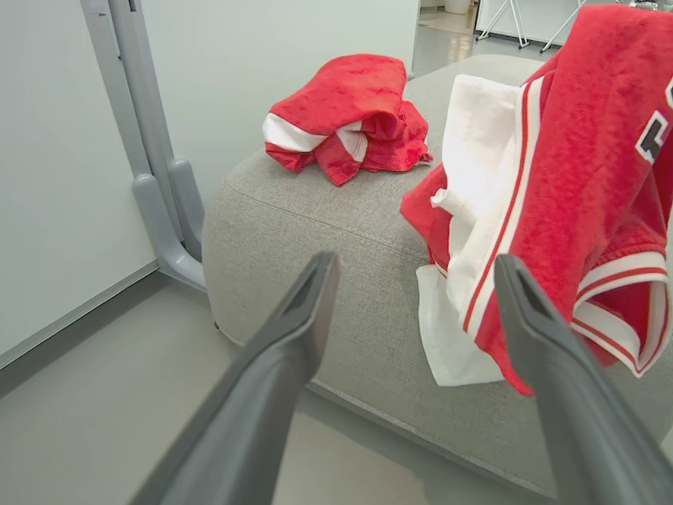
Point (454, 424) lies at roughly 391 millimetres from the camera.
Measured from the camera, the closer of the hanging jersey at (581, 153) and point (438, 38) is the hanging jersey at (581, 153).
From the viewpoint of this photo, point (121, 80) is 599 millimetres away.
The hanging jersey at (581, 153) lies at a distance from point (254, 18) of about 733 millimetres.
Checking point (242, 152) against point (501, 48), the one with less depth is point (242, 152).
